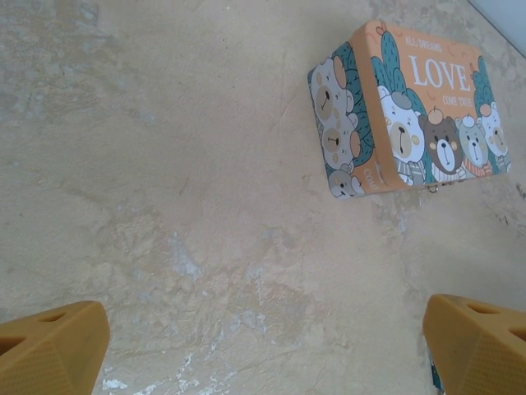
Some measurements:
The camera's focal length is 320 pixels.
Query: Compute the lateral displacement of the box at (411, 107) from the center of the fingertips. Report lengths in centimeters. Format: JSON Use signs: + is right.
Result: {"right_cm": 11.0}
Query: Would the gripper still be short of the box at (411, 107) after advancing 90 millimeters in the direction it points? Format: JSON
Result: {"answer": true}
